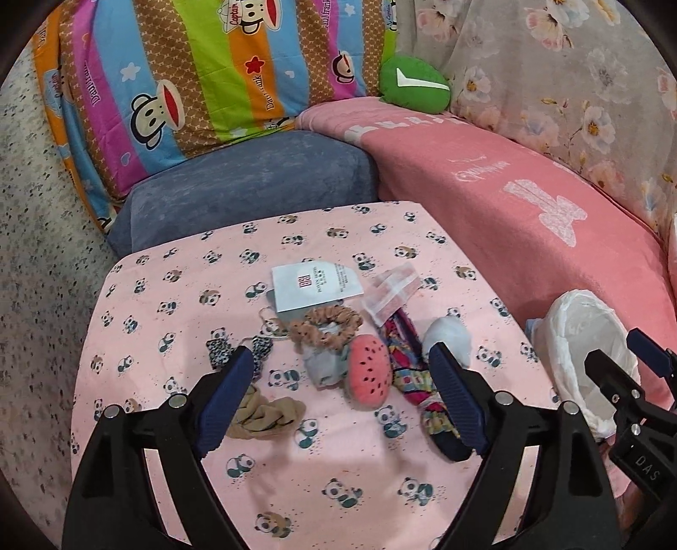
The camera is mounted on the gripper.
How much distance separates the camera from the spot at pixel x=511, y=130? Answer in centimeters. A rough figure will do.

82cm

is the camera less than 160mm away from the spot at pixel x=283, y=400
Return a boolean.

false

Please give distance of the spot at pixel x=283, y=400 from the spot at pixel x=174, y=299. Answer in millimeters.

251mm

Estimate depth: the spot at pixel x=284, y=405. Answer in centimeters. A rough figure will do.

20cm

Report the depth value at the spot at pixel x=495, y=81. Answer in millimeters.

723mm

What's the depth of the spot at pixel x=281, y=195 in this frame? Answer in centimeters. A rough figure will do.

62cm

